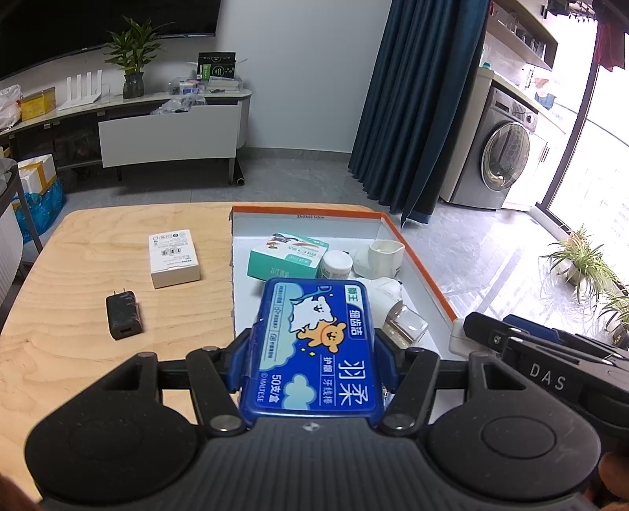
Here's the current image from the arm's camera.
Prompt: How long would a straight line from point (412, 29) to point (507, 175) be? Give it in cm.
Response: I'd say 115.0 cm.

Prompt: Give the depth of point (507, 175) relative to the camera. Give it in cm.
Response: Point (507, 175) sits about 158.3 cm away.

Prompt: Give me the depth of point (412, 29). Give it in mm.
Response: Maybe 983 mm.

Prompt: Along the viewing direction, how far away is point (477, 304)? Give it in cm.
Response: The depth is 101.1 cm.

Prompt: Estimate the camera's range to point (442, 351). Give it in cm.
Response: It's roughly 30.4 cm from the lens.

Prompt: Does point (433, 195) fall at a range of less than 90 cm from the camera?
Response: No.

